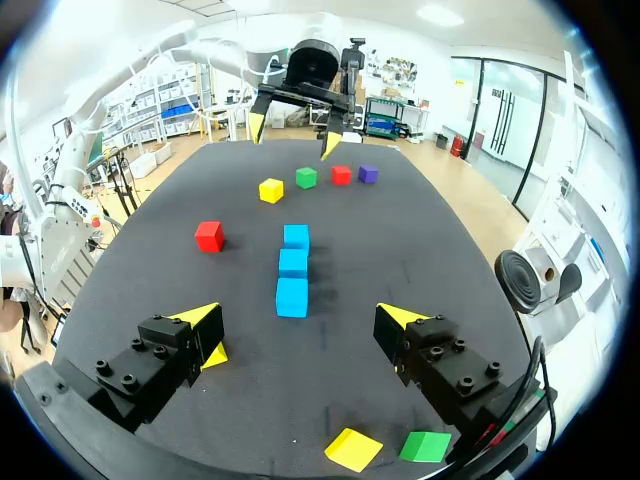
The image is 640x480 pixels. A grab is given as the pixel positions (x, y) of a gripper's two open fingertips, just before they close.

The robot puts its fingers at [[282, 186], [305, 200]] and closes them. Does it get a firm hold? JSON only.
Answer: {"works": false, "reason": "misses"}

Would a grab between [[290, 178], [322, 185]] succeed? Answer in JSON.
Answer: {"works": true}

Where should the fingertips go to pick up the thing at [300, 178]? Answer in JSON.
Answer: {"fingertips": [[291, 181], [320, 182]]}

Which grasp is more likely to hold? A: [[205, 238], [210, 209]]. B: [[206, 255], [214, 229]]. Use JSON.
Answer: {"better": "B", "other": "finger_hits_object"}

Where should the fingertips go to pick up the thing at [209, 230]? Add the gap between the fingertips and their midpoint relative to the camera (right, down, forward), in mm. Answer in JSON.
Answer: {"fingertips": [[194, 240], [224, 251]], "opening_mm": 57, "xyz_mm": [-134, 18, 270]}

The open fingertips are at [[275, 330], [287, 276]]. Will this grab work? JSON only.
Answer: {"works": true}

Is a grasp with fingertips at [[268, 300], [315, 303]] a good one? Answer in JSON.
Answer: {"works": true}

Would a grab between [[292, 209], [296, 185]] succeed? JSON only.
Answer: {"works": false, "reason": "misses"}

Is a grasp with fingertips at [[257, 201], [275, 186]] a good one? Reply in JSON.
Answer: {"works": true}

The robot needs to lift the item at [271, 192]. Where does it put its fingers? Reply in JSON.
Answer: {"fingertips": [[255, 203], [288, 187]]}

